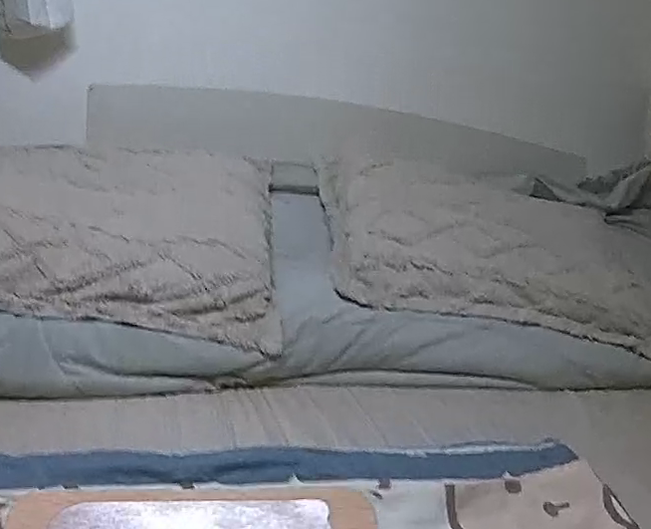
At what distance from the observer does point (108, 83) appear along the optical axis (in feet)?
3.638

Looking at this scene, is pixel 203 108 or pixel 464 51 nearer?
pixel 203 108

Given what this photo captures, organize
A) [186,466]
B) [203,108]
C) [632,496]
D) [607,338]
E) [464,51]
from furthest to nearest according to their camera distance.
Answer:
1. [464,51]
2. [203,108]
3. [607,338]
4. [632,496]
5. [186,466]

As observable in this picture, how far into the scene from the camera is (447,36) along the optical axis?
1289 mm

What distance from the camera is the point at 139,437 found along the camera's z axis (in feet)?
2.168

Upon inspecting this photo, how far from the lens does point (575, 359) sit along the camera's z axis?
97.8cm

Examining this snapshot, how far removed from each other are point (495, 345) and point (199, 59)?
2.465 ft

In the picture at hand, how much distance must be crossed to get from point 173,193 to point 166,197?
18 millimetres

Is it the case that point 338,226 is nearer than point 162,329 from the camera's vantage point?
No

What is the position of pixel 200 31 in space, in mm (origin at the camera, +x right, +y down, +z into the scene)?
(-216, -471, 1140)

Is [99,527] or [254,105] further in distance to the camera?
[254,105]

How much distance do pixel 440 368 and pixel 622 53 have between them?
43.29 inches

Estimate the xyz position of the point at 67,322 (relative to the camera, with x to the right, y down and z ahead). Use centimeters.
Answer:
(-33.9, 6.8, 75.8)

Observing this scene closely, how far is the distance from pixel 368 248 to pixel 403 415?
289 millimetres

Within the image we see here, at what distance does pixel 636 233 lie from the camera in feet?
4.362

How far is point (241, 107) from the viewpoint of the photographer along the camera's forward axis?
1.190 metres

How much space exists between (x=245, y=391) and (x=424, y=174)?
0.563 m

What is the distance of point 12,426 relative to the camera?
633 mm

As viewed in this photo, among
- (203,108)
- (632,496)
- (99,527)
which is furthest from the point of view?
(203,108)

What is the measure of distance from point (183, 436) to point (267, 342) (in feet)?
0.671

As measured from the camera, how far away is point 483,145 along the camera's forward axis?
4.453 ft

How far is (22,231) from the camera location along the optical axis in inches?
31.20

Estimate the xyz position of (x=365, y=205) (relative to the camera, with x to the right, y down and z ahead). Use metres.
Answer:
(0.071, -0.102, 1.055)
